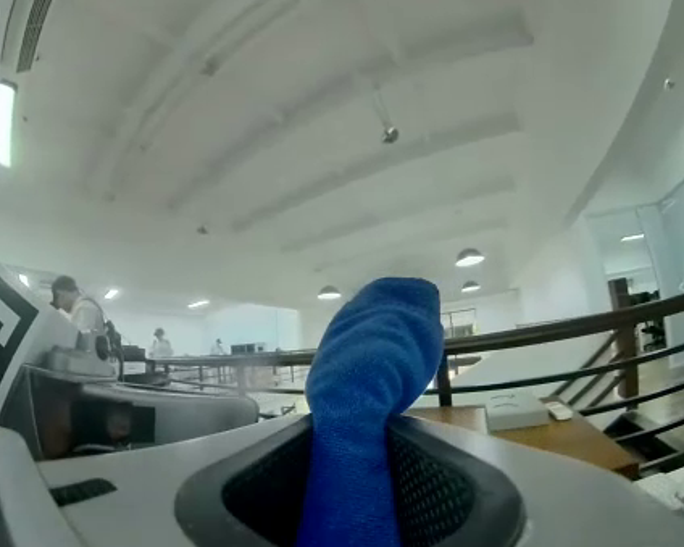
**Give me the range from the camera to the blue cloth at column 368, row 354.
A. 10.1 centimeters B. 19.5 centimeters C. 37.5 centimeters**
A

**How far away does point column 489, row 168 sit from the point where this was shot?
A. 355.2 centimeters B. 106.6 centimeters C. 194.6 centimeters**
A

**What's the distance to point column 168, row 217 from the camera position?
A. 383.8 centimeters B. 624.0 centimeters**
A

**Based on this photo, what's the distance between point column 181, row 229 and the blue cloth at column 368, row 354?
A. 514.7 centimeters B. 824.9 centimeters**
A

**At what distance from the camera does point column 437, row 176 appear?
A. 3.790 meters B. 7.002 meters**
A

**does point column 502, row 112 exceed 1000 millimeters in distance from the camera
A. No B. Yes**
B

